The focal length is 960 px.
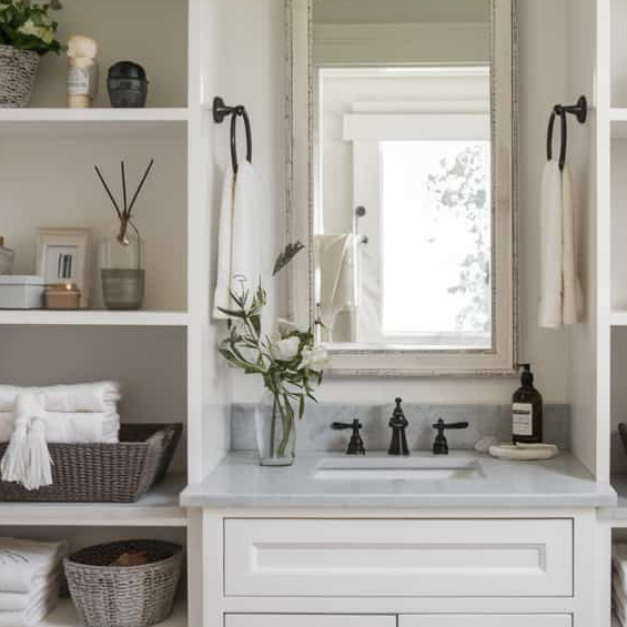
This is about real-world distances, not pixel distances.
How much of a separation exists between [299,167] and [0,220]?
789 mm

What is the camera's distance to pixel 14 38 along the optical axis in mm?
2311

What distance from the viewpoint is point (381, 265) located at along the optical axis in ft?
8.26

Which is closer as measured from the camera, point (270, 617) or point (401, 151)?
point (270, 617)

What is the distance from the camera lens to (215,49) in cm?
234

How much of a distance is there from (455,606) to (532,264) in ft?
3.01

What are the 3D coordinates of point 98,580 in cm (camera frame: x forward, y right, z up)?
(217, -47, -59)

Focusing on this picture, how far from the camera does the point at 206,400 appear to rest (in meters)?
2.24

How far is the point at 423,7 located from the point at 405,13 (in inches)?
1.9

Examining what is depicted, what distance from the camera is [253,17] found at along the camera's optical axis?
2.55 m

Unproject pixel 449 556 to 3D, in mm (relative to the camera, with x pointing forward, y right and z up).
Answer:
(2031, 291, -517)

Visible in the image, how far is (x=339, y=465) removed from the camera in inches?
95.0

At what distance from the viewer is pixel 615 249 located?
2.44 meters

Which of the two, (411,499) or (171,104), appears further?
(171,104)

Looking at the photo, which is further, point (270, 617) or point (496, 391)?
point (496, 391)

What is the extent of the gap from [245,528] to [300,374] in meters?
0.42

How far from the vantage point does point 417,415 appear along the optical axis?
2.51 m

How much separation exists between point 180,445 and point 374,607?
754 millimetres

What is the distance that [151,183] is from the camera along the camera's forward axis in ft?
8.35

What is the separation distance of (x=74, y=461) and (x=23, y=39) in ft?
3.23

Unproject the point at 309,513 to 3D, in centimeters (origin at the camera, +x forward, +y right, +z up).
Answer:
(205, -1, -42)
